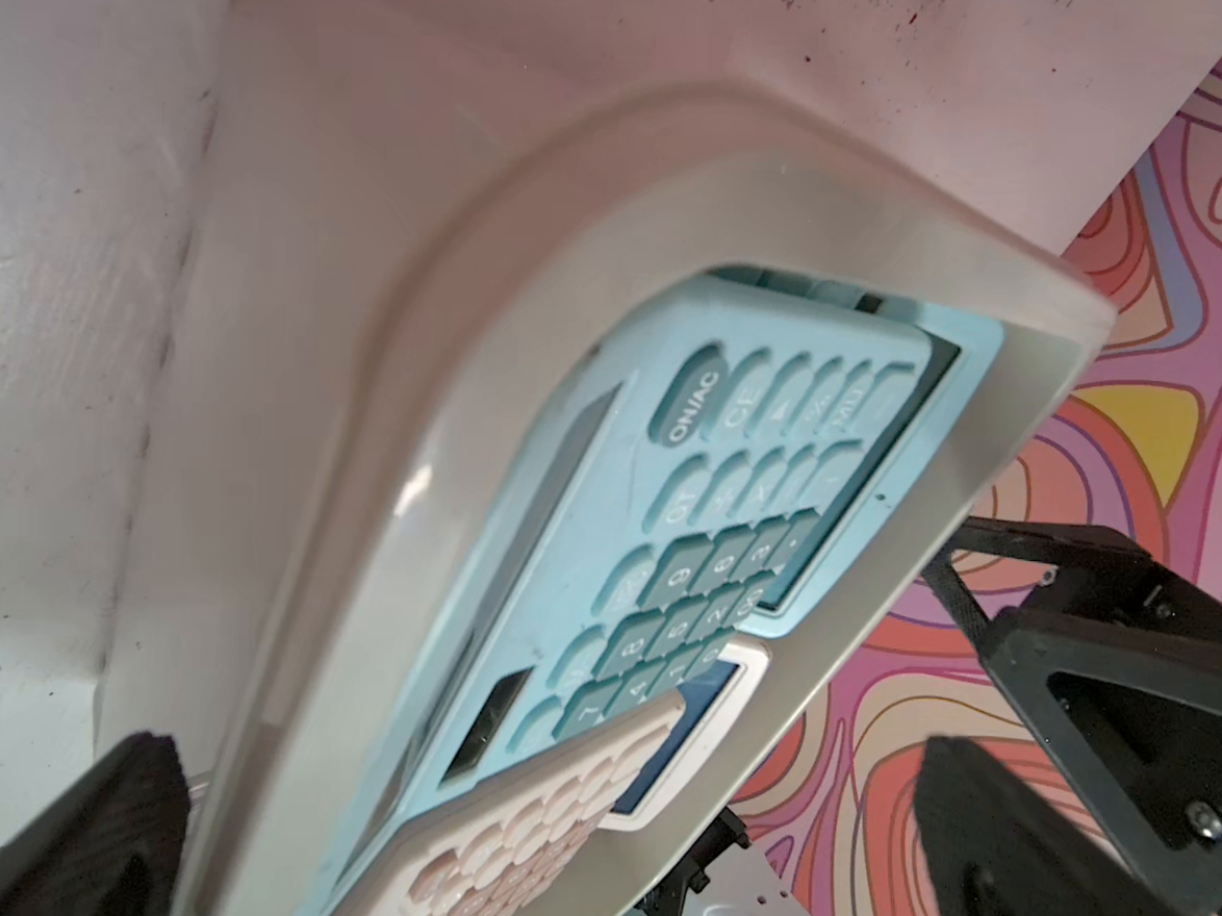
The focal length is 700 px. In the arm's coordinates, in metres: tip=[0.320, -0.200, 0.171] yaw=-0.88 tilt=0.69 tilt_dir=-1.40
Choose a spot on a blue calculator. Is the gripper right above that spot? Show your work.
Blue calculator: pixel (727, 449)
Where the gripper would land: (243, 224)
Gap right in the image: about 0.053 m
Gap up in the image: about 0.001 m
Image right, in the arm's axes = (cos(yaw), sin(yaw)) = (cos(-0.88), sin(-0.88)) = (0.637, -0.771)
Image up, in the arm's axes = (-sin(yaw), cos(yaw)) = (0.771, 0.637)
Move = gap right * image right + gap up * image up = 0.053 * (0.637, -0.771) + 0.001 * (0.771, 0.637) = (0.035, -0.040) m
New position = tip + move = (0.320, -0.200) + (0.035, -0.040) = (0.355, -0.240) m
Distance to move = sqrt(0.035^2 + (-0.040)^2) = 0.053 m
Lined up (within 0.02 m)? 0.053 >= 0.02, so no
